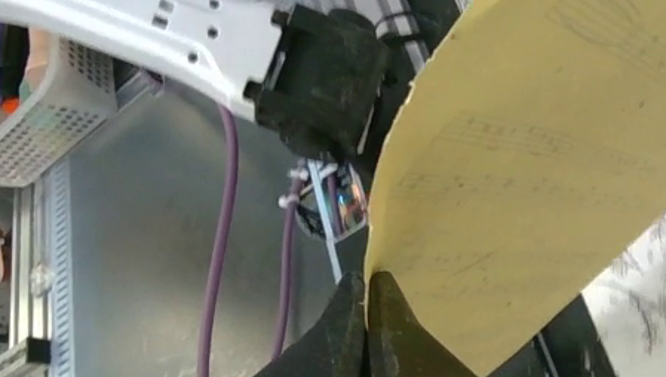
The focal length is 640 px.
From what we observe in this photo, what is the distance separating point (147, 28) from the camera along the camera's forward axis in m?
0.375

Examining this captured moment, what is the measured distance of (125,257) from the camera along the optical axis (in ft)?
2.223

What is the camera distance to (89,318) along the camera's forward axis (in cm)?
68.0

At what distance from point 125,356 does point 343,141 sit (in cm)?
36.7

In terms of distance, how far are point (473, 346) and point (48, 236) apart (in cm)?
70.6

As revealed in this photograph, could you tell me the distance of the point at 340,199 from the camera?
1.717 feet

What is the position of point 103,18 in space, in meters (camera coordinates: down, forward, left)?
(-0.096, 0.374, 0.130)

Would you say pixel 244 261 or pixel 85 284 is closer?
pixel 244 261

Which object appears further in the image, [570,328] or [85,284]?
[85,284]

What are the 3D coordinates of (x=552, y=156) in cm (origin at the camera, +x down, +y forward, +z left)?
(-0.8, 15.1, -5.3)

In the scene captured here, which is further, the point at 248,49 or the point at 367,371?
the point at 248,49

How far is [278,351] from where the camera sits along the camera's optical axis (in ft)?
1.653

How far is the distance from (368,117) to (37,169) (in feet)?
1.900

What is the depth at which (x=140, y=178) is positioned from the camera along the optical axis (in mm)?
704

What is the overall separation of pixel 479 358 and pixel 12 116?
65.0 cm

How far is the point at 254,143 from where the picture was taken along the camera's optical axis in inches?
23.91

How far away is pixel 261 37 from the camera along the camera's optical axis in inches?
14.89
